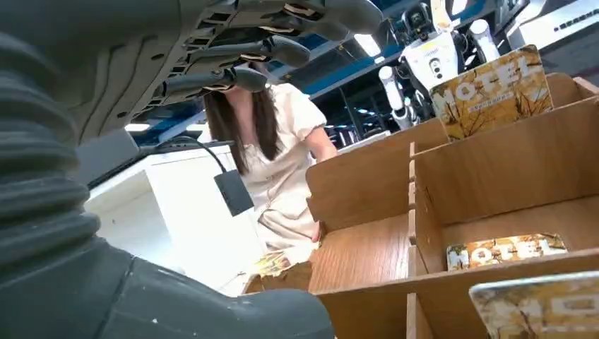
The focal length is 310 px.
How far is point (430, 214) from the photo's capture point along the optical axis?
0.183 meters

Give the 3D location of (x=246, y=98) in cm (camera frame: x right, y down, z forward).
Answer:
(-17.2, -21.7, 86.2)

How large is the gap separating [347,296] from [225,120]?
2.699ft

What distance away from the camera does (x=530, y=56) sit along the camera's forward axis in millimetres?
155

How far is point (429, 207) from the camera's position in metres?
0.185

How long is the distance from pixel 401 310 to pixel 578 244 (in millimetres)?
95

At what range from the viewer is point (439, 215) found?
19.8 centimetres

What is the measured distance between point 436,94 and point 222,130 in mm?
777

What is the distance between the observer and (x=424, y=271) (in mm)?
131

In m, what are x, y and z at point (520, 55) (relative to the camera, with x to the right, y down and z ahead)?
(0.110, -0.062, 0.155)

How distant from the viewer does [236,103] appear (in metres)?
0.872

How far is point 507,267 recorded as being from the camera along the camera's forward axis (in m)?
0.100

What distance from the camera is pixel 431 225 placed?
0.565ft

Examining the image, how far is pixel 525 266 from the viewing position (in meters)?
0.098

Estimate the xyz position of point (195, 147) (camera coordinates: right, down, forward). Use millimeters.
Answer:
(-202, -49, 549)

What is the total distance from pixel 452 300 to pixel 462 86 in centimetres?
11.8
